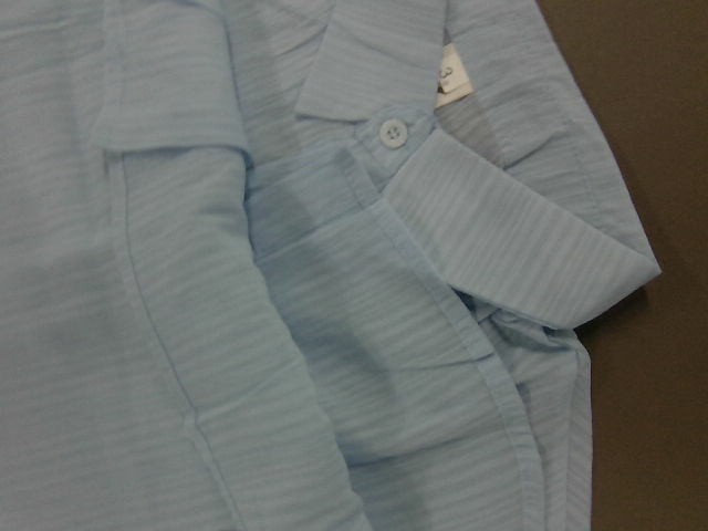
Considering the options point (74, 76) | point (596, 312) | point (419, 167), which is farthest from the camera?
point (74, 76)

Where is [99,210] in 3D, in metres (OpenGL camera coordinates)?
(-0.118, 0.025, -0.236)

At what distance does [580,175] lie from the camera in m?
0.210

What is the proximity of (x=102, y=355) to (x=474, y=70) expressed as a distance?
206 millimetres

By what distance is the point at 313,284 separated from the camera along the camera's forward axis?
0.723 feet

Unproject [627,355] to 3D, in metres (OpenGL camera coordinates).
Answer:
(0.109, -0.037, -0.205)

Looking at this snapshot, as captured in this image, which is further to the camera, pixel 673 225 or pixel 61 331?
pixel 61 331

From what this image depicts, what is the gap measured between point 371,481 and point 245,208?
12.8 cm

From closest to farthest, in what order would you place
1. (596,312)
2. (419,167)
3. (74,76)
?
1. (596,312)
2. (419,167)
3. (74,76)

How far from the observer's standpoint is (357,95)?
22.8 cm

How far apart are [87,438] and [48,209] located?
106 millimetres

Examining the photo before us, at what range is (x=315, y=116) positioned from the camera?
0.229m

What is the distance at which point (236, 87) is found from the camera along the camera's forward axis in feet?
0.774

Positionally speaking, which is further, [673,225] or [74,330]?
[74,330]

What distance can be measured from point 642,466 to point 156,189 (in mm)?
233

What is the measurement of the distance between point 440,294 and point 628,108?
113 millimetres

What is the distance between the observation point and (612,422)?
20.3cm

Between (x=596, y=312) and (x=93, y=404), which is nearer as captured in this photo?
(x=596, y=312)

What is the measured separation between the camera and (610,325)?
20.7 cm

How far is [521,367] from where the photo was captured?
0.668ft

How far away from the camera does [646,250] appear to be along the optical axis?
198 millimetres

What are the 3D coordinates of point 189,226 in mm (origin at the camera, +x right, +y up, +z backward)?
(-73, 16, -224)

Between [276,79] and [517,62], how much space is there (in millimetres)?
107
